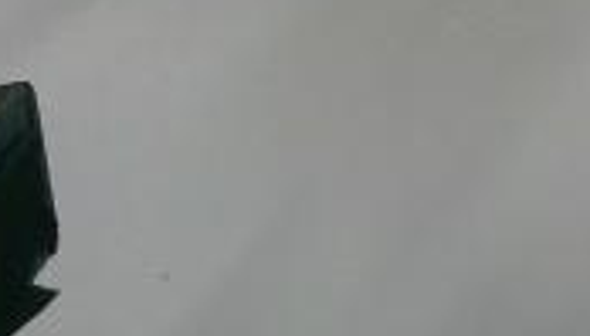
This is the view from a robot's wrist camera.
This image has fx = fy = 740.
Input: Which is the more distant of the spot at (59, 89) and the spot at (350, 93)? Tell me briefly.
Output: The spot at (59, 89), by depth.
Input: Estimate the distance from the camera to the spot at (303, 5). A rough figure will do. Tell me briefly.
Output: I'd say 25cm.
Input: please estimate depth for the spot at (266, 320)
A rough figure will do. Tell me briefly.
Output: It's roughly 16cm from the lens.
Input: ok so the spot at (188, 103) and the spot at (69, 256), which one is further away from the camera in this shot
Tell me briefly.
Output: The spot at (188, 103), by depth.
Input: If I'm looking through this camera, how far away is the spot at (479, 327)? A rough figure will do. Tell me briefly.
Output: I'd estimate 15cm.
Input: Between the spot at (303, 5) and the spot at (350, 93), what's the distance? A rough figure will do. Tell me briefly.
Output: 5cm
